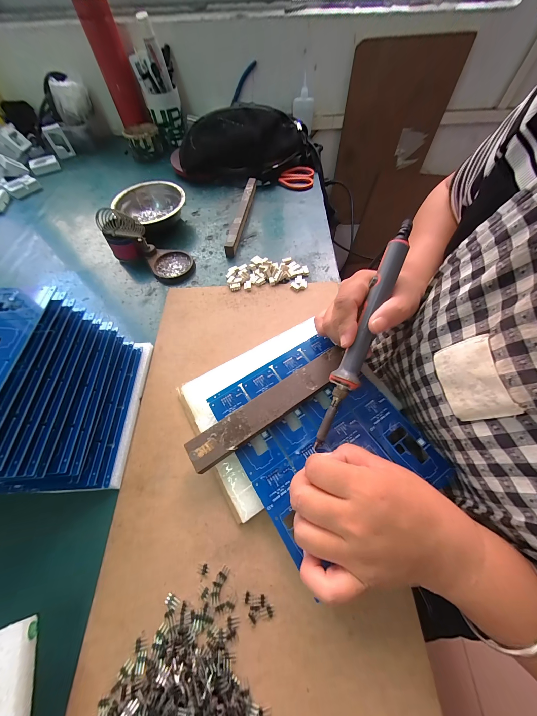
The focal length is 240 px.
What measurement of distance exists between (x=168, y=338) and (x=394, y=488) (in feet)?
0.995

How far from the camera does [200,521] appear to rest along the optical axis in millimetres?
226

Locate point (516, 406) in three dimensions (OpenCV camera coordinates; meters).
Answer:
(0.154, 0.030, 0.149)

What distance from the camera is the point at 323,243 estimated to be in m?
0.421

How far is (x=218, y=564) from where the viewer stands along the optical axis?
0.690ft

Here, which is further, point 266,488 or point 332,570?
point 266,488

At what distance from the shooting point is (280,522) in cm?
20.7

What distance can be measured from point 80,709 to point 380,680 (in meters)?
0.215

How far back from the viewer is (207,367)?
1.014 ft

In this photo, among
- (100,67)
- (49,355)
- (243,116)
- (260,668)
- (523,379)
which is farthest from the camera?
(100,67)

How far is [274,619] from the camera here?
0.193 metres

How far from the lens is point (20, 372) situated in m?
0.198

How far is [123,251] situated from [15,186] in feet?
1.209

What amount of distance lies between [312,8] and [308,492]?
0.727m

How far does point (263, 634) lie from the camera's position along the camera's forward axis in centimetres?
19.0

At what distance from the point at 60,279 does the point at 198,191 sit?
30.9 centimetres

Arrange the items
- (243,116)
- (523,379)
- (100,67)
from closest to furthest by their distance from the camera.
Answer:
1. (523,379)
2. (243,116)
3. (100,67)

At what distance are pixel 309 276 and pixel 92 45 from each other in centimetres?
65.6

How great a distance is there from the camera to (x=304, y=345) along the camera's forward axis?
0.295 metres

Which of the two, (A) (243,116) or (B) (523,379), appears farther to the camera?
(A) (243,116)

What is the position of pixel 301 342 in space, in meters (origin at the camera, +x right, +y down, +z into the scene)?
(0.041, -0.019, 0.298)

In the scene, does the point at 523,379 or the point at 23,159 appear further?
the point at 23,159

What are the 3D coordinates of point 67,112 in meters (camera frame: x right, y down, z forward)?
(-0.461, -0.562, 0.552)
